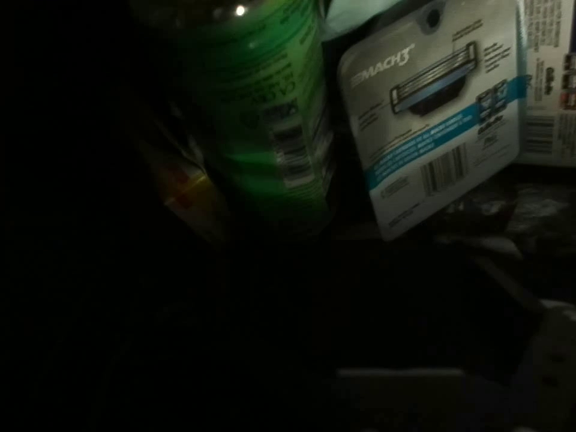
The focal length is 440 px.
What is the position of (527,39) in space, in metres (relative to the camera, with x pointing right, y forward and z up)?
(0.116, 0.222, 0.086)

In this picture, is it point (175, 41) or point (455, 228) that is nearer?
point (175, 41)

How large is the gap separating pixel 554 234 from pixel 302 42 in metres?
0.22

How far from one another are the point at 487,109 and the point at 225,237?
6.12 inches

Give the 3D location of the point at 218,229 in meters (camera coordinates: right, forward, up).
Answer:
(-0.039, 0.242, -0.007)

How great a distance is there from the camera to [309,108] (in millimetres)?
186

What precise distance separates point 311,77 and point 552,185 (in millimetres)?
189

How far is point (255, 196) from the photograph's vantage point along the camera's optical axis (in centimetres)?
21.7

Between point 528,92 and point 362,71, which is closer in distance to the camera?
point 362,71

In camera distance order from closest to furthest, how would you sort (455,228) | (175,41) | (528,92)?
(175,41) → (528,92) → (455,228)

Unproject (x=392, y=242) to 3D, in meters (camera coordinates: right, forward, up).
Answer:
(0.058, 0.249, -0.015)

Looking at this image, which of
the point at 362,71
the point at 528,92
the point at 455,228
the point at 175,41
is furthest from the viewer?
the point at 455,228

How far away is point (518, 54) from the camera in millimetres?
227

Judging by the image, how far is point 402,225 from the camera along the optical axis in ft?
0.83

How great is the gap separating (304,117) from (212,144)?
0.138 feet

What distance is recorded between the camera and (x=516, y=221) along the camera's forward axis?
0.29 m

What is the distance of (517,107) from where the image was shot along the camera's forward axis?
245mm

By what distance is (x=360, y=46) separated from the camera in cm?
18.7

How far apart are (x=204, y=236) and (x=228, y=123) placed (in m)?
0.08

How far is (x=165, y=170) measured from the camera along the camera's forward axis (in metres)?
0.21

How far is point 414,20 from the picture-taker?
19.5 centimetres

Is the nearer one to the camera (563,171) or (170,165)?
(170,165)

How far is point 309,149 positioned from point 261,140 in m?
0.03
